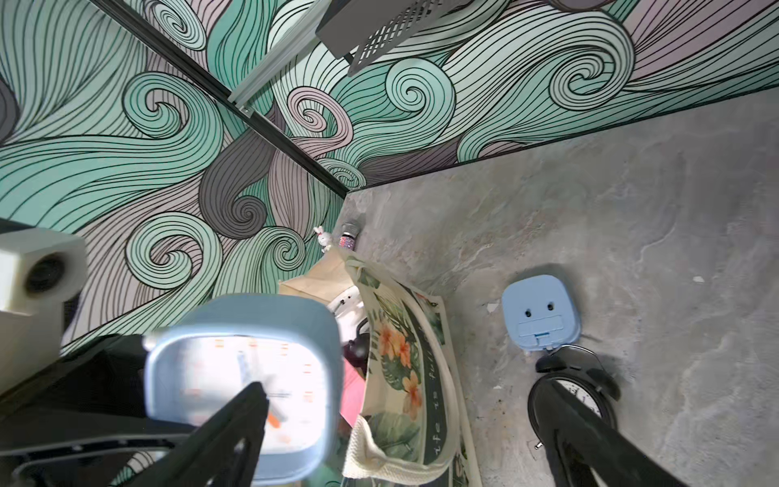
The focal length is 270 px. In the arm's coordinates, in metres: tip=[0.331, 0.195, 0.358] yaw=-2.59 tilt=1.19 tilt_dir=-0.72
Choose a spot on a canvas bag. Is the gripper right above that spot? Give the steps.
Canvas bag: at (404, 440)
Going straight down, the gripper lands at: (570, 440)
Error right in the image ≈ -0.109 m
Error up in the image ≈ -0.006 m
Image right, in the arm's axes = (cos(yaw), sin(yaw)) = (cos(-2.59), sin(-2.59)) = (-0.852, -0.524)
Image up, in the arm's axes = (-sin(yaw), cos(yaw)) = (0.524, -0.852)
Move = error right · image right + error up · image up = -0.109 · (-0.852, -0.524) + (-0.006) · (0.524, -0.852) = (0.090, 0.062) m
Target = tip + move = (0.331, 0.195) + (0.090, 0.062) = (0.421, 0.257) m
Distance to move = √(0.090² + 0.062²) = 0.109 m
Lined up (within 0.02 m)? 0.109 ≥ 0.02, so no
